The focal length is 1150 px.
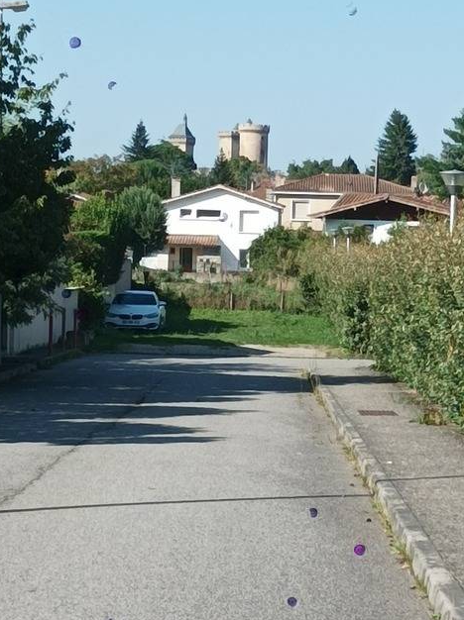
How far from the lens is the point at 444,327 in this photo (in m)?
14.8

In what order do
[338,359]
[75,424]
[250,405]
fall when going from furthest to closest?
[338,359] → [250,405] → [75,424]

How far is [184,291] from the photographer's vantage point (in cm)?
5346

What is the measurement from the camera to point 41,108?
22.8m

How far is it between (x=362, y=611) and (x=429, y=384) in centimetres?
1006

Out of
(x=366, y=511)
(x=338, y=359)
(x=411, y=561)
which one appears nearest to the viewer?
(x=411, y=561)

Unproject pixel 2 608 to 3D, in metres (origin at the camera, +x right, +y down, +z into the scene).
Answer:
(-1.31, 1.70, 6.57)

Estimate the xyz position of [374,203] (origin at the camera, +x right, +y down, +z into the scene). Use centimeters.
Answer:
(788, -590, 6363)

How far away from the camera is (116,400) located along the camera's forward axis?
19.7m

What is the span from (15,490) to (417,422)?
703cm

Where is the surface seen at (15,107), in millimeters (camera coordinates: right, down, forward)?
(-4261, -3989, 22736)

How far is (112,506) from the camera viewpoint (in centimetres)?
977

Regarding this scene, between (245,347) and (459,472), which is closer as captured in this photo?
(459,472)

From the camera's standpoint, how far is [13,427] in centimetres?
1549

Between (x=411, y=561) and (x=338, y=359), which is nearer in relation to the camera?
(x=411, y=561)

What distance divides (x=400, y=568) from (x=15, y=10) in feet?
56.1

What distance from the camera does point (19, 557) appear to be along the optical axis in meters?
7.84

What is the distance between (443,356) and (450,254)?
1.34 metres

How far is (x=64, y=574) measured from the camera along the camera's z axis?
24.2ft

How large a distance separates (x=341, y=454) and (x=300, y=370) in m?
14.5

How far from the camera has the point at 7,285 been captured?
24.3 m

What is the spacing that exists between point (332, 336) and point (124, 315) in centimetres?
747

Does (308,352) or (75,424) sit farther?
(308,352)
